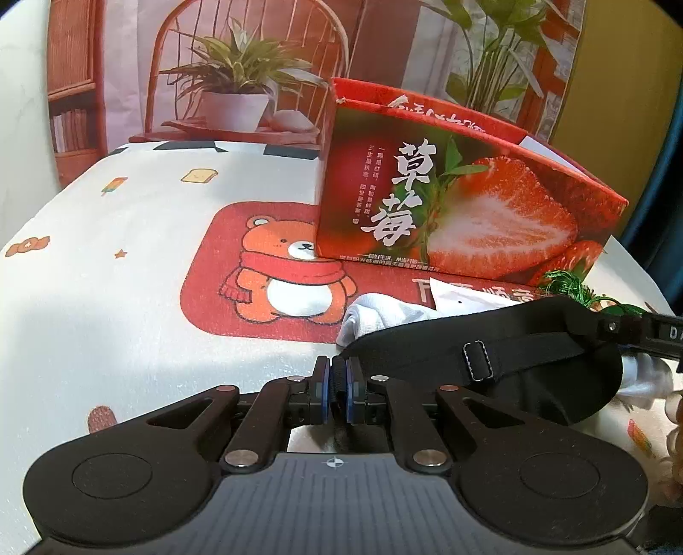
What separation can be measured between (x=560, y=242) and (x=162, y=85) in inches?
27.96

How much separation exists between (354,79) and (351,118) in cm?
43.5

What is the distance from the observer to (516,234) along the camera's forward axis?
239mm

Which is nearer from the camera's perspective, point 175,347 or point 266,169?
point 175,347

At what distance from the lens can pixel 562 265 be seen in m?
0.262

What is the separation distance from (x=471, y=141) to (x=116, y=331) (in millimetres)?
269

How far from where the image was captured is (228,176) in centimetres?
34.8

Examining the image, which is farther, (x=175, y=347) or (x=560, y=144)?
(x=560, y=144)

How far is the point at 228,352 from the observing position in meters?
0.174

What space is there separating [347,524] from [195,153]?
0.470m

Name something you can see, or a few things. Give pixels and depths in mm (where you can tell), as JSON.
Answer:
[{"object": "black sleep mask", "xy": [504, 362]}, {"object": "cartoon tablecloth", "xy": [128, 240], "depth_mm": 233}, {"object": "white cloth", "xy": [380, 314]}]

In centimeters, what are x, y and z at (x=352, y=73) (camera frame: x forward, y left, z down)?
(50.2, -3.0, -40.0)

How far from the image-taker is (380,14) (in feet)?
1.368

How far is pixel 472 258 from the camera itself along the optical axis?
25.6 cm

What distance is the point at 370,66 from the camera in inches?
19.33

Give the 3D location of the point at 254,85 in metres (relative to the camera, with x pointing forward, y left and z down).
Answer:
(0.506, 0.158, -0.382)

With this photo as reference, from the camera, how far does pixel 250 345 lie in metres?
0.181

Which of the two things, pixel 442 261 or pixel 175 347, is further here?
pixel 442 261
